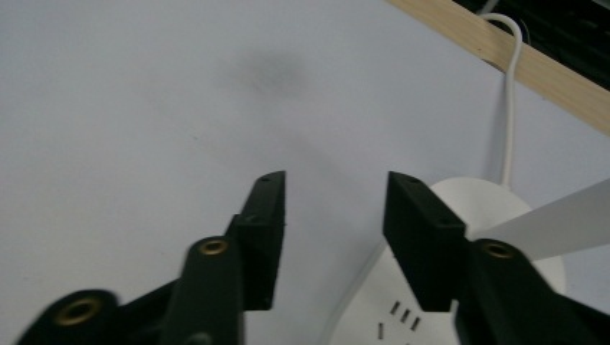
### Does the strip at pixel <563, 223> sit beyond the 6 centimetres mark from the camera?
Yep.

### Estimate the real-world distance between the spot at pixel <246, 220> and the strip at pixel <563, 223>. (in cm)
14.0 centimetres.

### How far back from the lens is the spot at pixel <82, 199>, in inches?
8.0 inches.

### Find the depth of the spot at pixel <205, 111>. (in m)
0.242 metres.

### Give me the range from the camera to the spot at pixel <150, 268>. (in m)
0.188 metres.

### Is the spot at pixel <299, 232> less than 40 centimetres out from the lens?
Yep.

